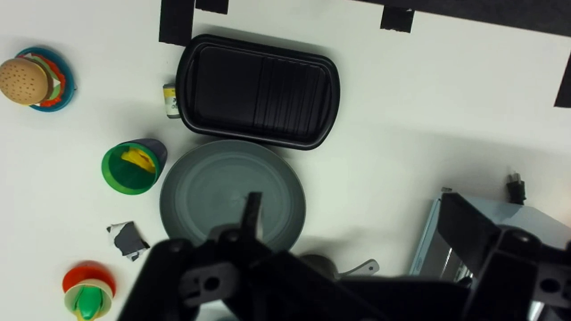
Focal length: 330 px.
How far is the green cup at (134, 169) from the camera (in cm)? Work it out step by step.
Actual size ≈ 8.3 cm
Endpoints: (130, 140), (139, 194)
Size in the image = √((139 - 130)² + (194 - 140)²) = 55 px
Depth = focal length × actual size / size in the image = 330 × 8.3 / 55 = 49.8 cm
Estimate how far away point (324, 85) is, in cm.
54.4
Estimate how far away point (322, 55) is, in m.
0.54
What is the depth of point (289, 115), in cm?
55.7
